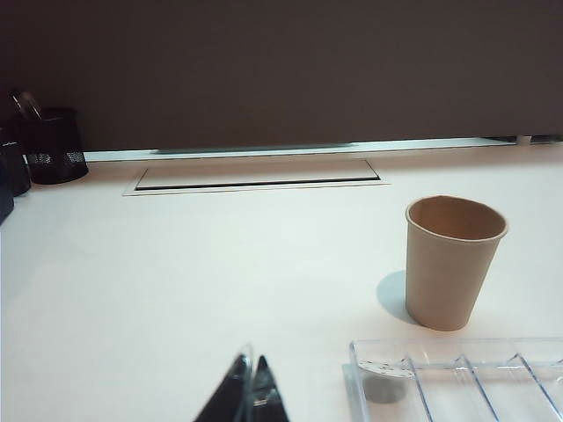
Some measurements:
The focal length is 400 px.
**Is distance camera to pixel (208,36) smaller than 100 cm? (yes/no)**
yes

**Would pixel (147,14) be more than 90 cm from the camera in this shot? (yes/no)**
no

**Who is nearer to the camera, pixel (302,85) or pixel (195,294)?**
pixel (195,294)

**what is distance of pixel (339,337) to the camera**
32.2 cm

**dist pixel (432,200) to pixel (127,254)?**
31.7 cm

**Camera distance of pixel (432,200)?**
33.9 cm

**What's the range from the camera to pixel (127,254)?**
43.4 cm

